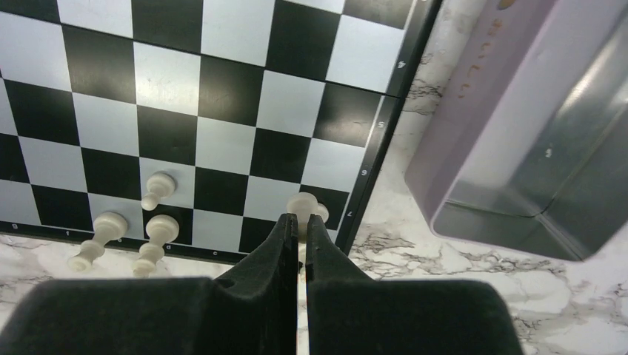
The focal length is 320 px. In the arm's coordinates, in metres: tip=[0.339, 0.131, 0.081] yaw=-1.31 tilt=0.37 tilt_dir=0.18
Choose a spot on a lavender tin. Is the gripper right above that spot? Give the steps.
Lavender tin: at (511, 126)
Where the gripper would land: (304, 204)
Error right in the picture ≈ 0.130 m
Error up in the picture ≈ 0.020 m
Picture right, in the arm's axes = (cos(yaw), sin(yaw)) = (cos(-1.31), sin(-1.31)) = (0.258, -0.966)
Picture up, in the arm's axes = (-sin(yaw), cos(yaw)) = (0.966, 0.258)
Move = error right * picture right + error up * picture up = 0.130 * (0.258, -0.966) + 0.020 * (0.966, 0.258) = (0.053, -0.120) m
Target = tip + move = (0.339, 0.131) + (0.053, -0.120) = (0.392, 0.011) m
Distance to move = sqrt(0.053^2 + (-0.120)^2) = 0.131 m
Lined up (within 0.02 m)? 0.131 >= 0.02, so no
